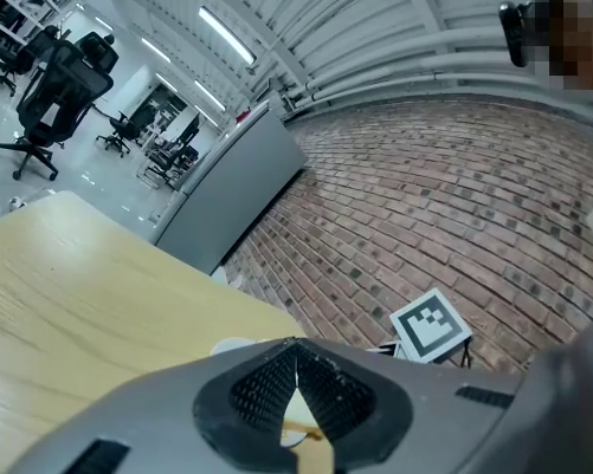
(1) Depth comparison between the spot at pixel [315, 115] and the spot at pixel [397, 318]: which is farther?
[A] the spot at pixel [397, 318]
[B] the spot at pixel [315, 115]
Solution: [B] the spot at pixel [315, 115]
(2) what's the real distance the spot at pixel [397, 318] to the spot at pixel [172, 342]
[A] 22 in
[B] 10 in
Solution: [B] 10 in
(3) How far does the camera sit from the spot at pixel [430, 222]?
[A] 11 in
[B] 5 in
[C] 24 in
Solution: [C] 24 in
